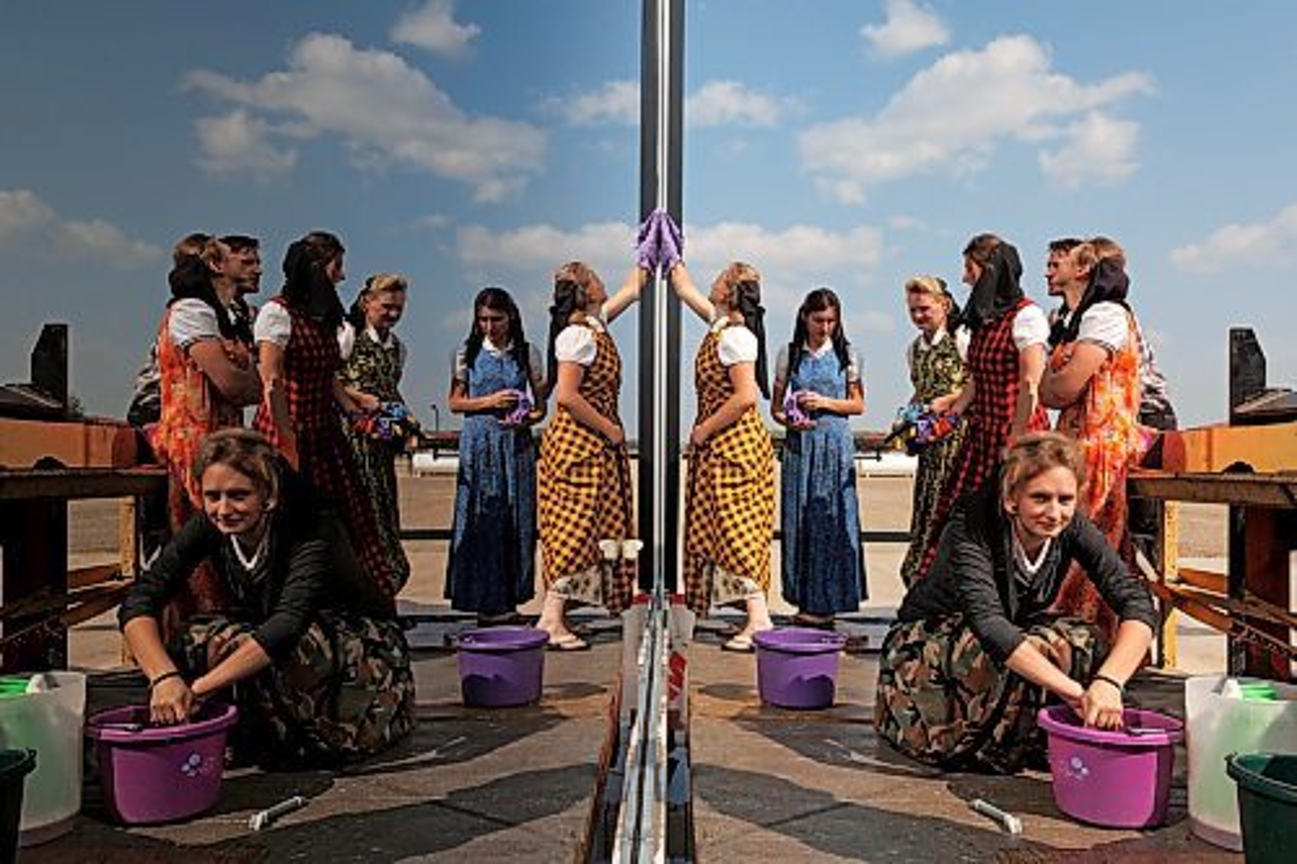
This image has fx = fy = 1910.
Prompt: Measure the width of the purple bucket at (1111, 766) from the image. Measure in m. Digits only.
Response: 0.31

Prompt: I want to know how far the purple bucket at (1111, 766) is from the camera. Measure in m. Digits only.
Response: 4.91

